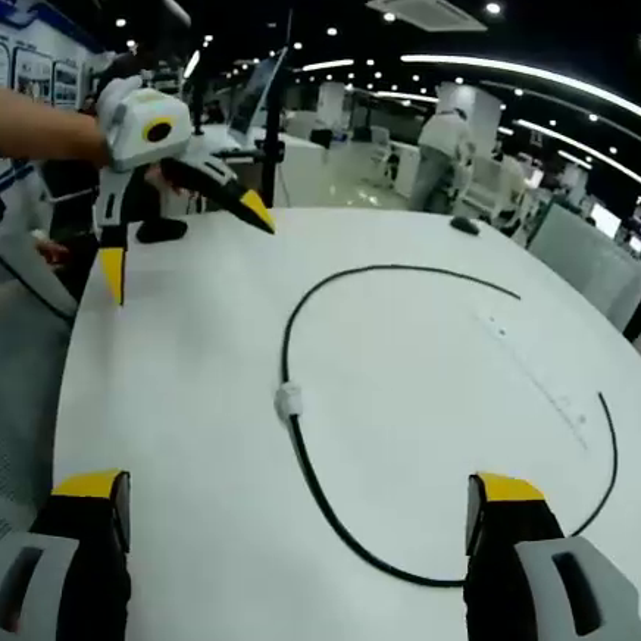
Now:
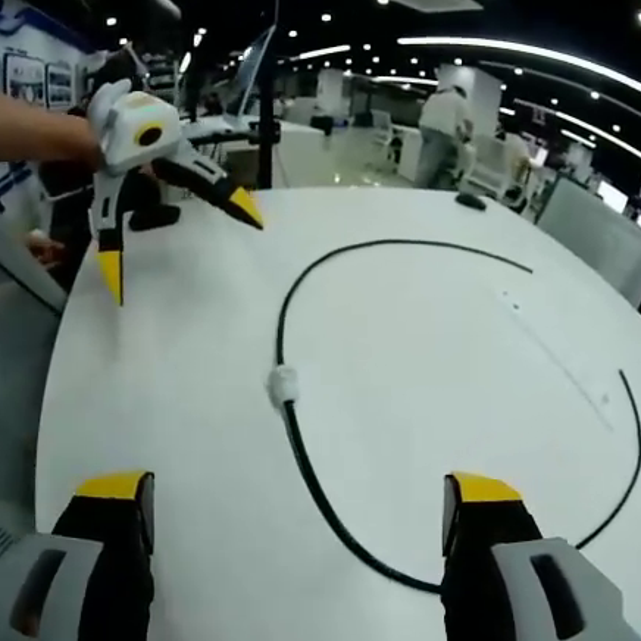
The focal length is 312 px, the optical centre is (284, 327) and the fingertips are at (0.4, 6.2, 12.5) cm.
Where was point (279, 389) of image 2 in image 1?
[285, 404]
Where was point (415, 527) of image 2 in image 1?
[415, 530]
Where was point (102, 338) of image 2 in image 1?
[113, 345]
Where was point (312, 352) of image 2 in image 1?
[315, 368]
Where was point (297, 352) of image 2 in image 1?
[301, 368]
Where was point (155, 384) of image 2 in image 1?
[167, 392]
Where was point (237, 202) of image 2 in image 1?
[248, 204]
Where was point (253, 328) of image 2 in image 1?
[260, 346]
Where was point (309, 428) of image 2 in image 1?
[312, 441]
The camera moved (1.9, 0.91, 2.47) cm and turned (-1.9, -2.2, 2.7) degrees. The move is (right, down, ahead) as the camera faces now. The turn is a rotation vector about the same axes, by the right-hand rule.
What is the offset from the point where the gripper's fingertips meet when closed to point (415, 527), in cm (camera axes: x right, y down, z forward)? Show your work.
Match in image 1: (415, 530)
Lens distortion: too large to triangulate
Depth by eye ≈ 17.1 cm
Right of the camera ≈ 9.1 cm
Down from the camera ≈ 14.0 cm
Offset = (right, down, depth) - fingertips = (9.1, 14.0, 17.1) - (0.4, 6.2, 12.5) = (8.7, 7.8, 4.6) cm
If I closed now, would that point be between the fingertips? no
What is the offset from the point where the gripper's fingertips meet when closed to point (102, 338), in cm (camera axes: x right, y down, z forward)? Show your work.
Match in image 1: (113, 345)
Lens distortion: too large to triangulate
Depth by eye ≈ 29.6 cm
Right of the camera ≈ -19.8 cm
Down from the camera ≈ 1.2 cm
Offset = (right, down, depth) - fingertips = (-19.8, 1.2, 29.6) - (0.4, 6.2, 12.5) = (-20.2, -5.0, 17.1) cm
If I closed now, would that point be between the fingertips? no
